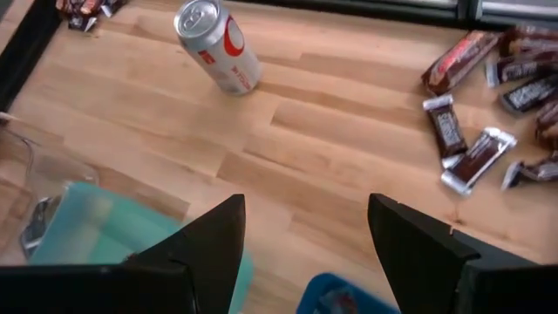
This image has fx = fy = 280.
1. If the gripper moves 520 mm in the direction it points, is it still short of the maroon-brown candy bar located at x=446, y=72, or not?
no
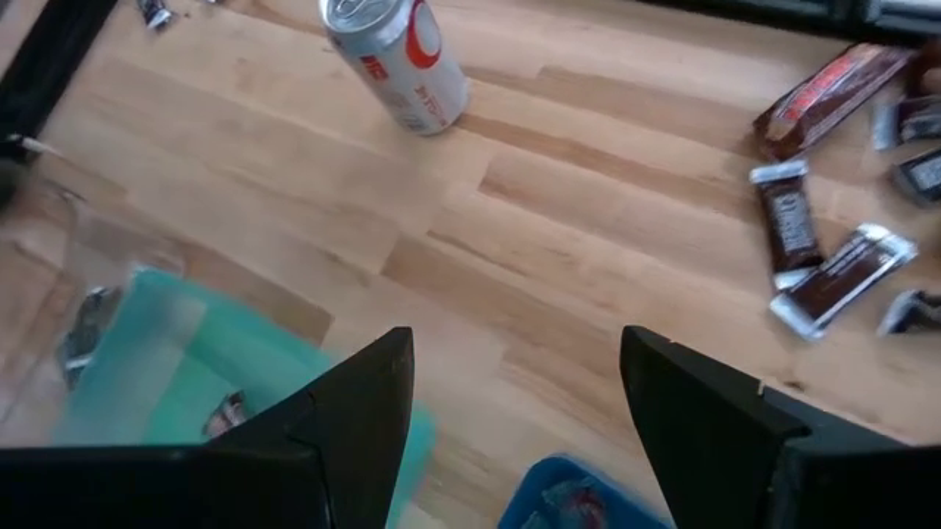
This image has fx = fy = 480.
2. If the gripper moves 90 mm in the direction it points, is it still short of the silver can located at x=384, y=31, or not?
yes
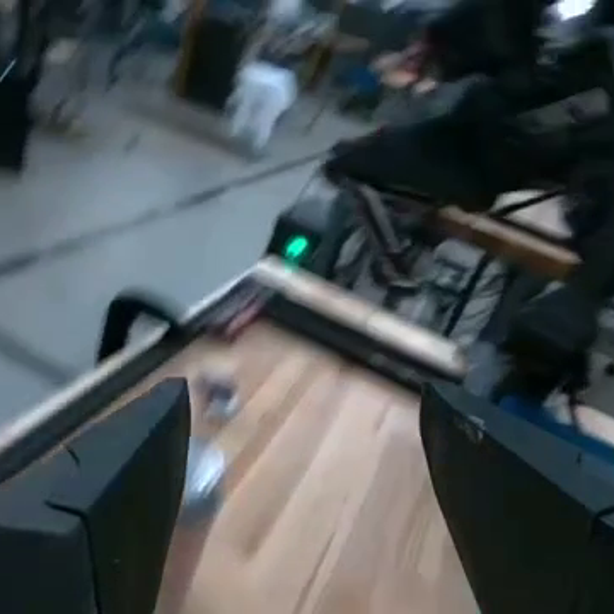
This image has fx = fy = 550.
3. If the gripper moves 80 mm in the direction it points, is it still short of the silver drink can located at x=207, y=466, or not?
yes
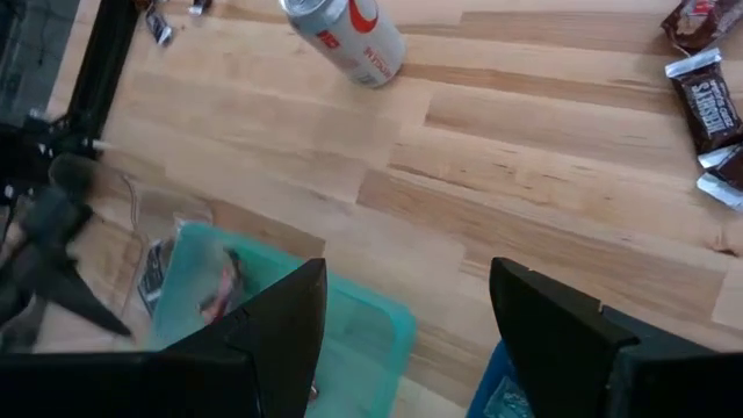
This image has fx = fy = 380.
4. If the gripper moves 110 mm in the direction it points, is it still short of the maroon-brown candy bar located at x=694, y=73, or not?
yes
